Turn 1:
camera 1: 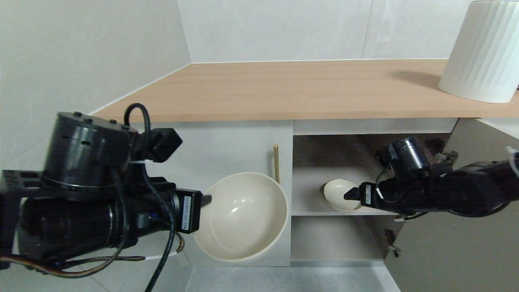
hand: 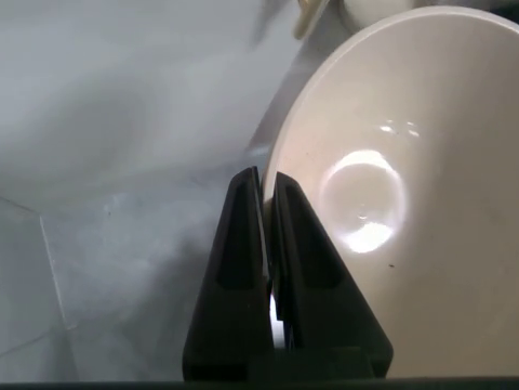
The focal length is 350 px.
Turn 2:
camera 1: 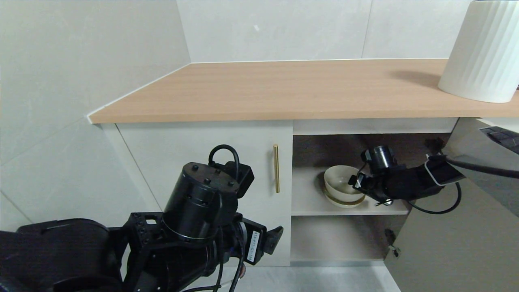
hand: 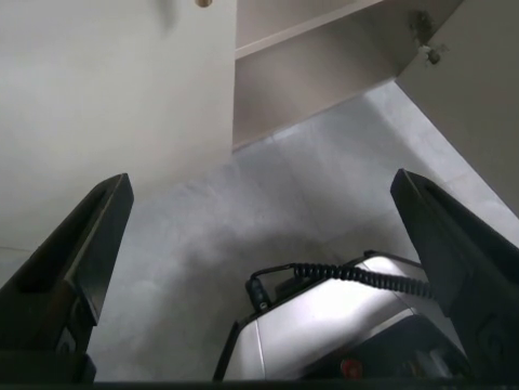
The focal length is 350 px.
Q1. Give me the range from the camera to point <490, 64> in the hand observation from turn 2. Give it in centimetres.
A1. 53.8 cm.

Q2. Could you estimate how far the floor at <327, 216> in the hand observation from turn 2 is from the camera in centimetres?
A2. 77.7 cm.

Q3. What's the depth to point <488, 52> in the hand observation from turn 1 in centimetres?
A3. 13.9 cm.

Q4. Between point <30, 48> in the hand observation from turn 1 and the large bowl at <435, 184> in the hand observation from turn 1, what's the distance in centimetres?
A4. 26.5 cm.

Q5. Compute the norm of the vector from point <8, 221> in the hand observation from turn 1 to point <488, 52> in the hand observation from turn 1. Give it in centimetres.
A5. 64.7 cm.

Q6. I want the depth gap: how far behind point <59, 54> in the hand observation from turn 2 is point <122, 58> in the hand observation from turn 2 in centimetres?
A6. 3.7 cm.

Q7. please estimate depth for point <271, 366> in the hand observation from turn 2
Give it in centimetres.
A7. 47.5 cm.

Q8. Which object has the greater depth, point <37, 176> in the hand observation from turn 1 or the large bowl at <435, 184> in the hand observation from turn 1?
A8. Point <37, 176> in the hand observation from turn 1.

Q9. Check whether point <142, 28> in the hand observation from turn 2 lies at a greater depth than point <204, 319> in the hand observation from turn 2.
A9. No.

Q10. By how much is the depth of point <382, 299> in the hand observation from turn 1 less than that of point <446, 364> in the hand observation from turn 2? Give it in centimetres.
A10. 32.2 cm.

